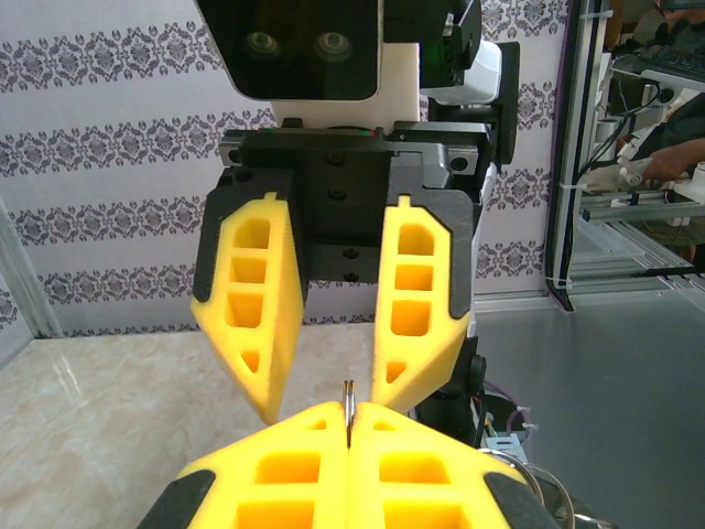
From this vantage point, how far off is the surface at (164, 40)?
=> Approx. 66.0 cm
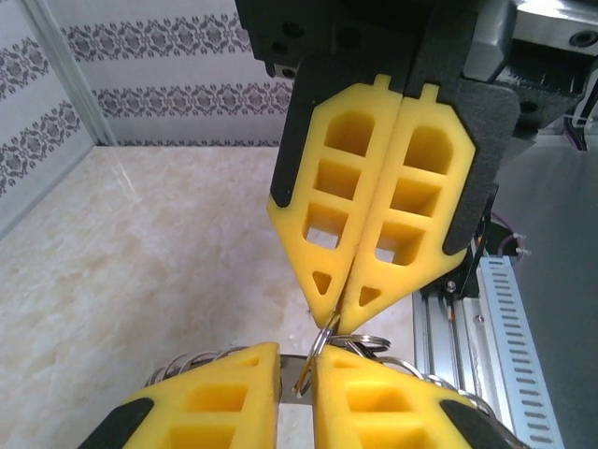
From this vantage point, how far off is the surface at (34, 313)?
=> Approx. 52.2 cm
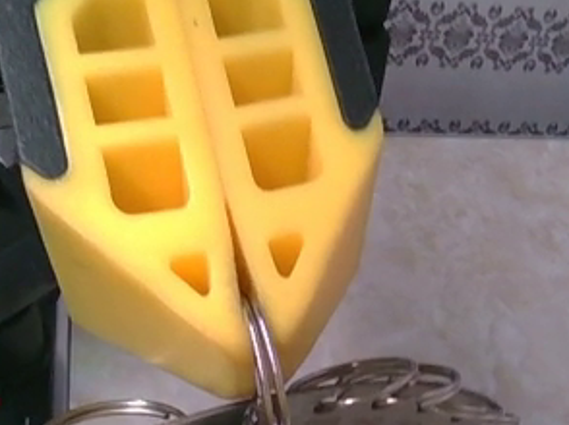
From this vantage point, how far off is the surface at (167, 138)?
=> Approx. 10.6 cm
